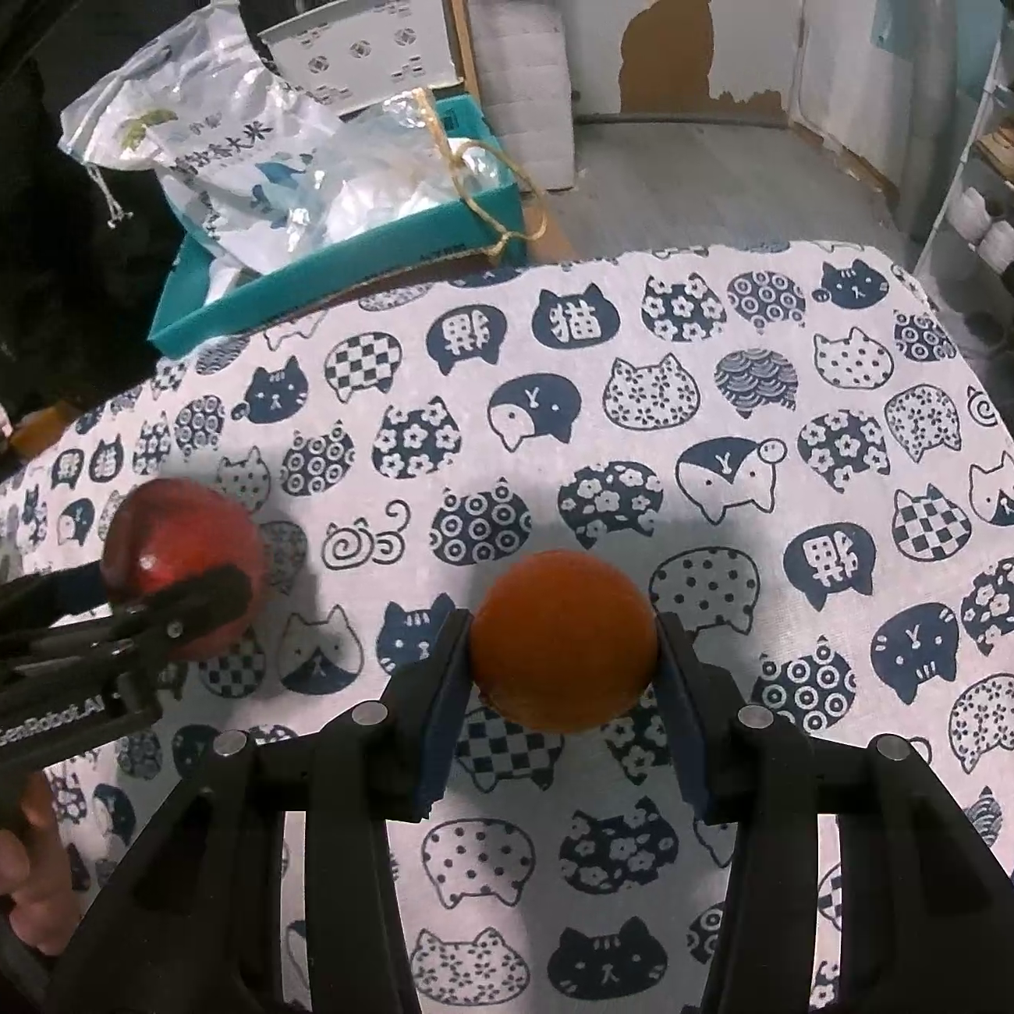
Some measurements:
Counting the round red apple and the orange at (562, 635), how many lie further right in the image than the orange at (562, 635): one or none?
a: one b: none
b
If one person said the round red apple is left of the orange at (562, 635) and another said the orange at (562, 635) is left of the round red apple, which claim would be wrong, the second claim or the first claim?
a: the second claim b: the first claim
a
